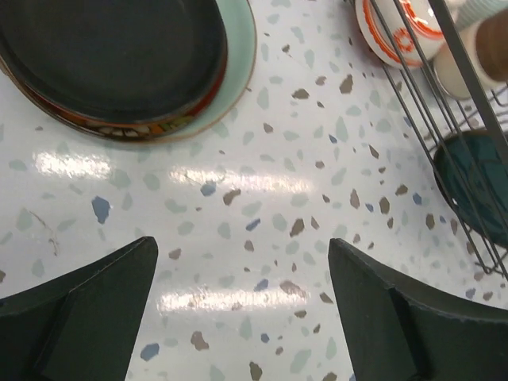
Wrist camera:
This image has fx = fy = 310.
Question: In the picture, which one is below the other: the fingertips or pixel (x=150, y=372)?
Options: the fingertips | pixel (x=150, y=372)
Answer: pixel (x=150, y=372)

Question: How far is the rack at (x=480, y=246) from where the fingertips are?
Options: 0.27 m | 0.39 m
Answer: 0.39 m

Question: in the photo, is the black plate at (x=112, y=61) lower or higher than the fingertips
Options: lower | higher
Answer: higher

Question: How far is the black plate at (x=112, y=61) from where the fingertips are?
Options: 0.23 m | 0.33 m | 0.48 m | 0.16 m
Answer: 0.16 m

